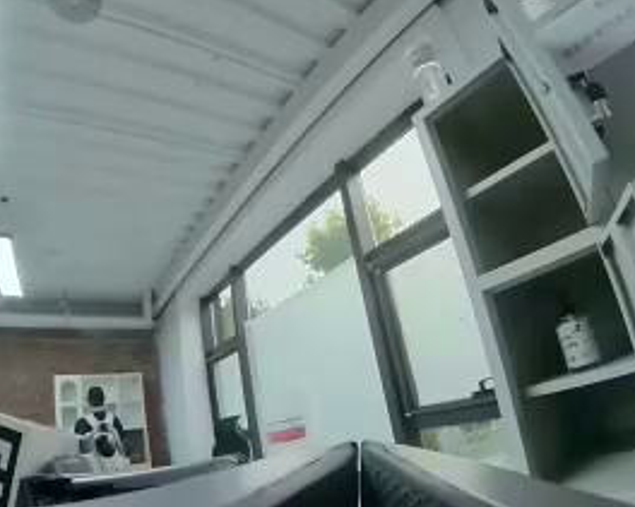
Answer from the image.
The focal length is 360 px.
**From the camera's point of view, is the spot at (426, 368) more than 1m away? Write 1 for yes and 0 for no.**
1

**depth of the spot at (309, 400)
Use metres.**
1.66

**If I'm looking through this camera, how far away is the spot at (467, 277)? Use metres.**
0.70

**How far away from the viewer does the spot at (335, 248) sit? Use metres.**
2.33

